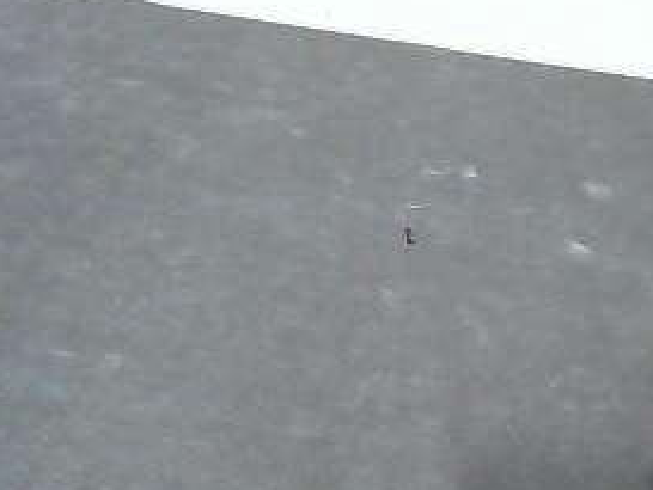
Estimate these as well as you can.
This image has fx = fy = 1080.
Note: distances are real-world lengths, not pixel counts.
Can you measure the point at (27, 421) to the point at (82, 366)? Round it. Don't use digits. Three centimetres.
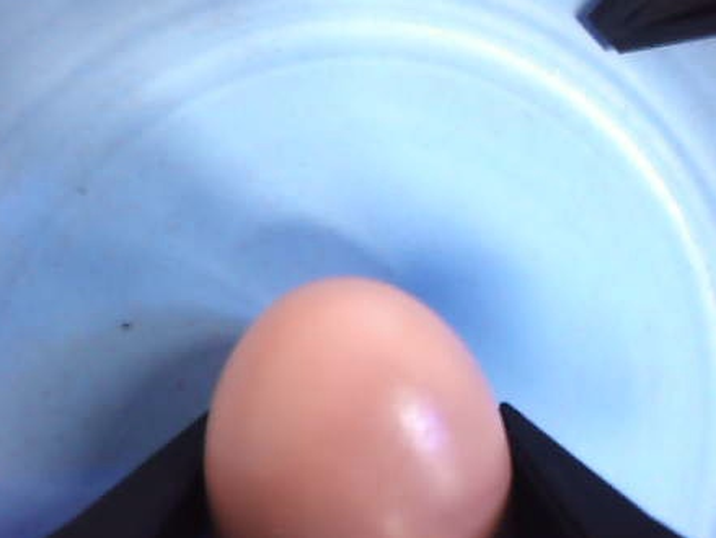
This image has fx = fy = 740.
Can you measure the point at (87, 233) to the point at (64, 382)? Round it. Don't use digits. Three centimetres.
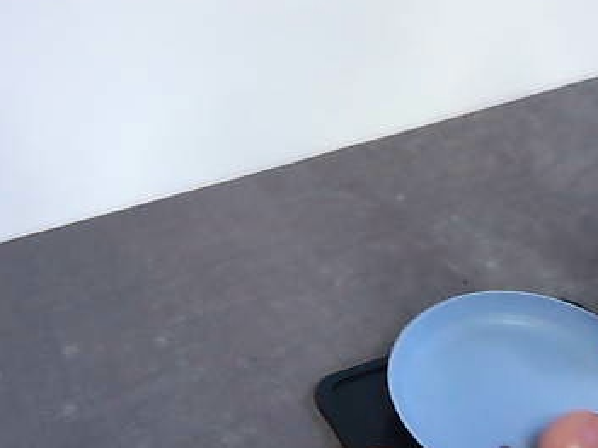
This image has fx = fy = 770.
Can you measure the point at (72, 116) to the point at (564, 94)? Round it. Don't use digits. Sixty-seven centimetres.
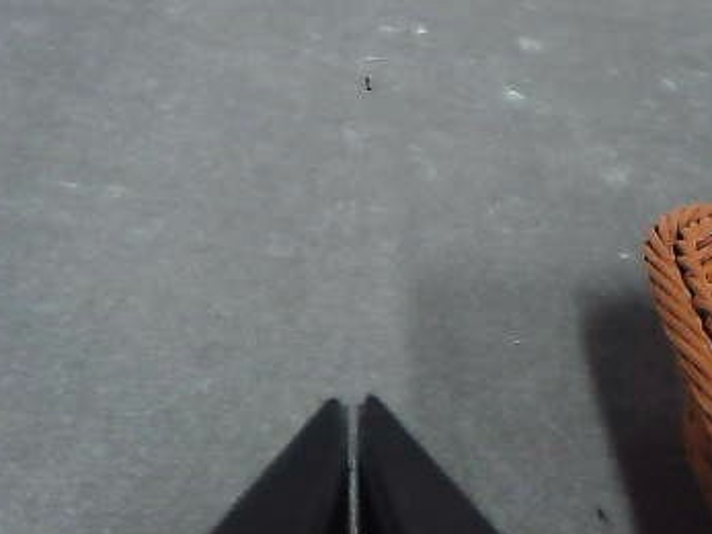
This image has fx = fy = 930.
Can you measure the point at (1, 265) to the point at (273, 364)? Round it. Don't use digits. Ten centimetres.
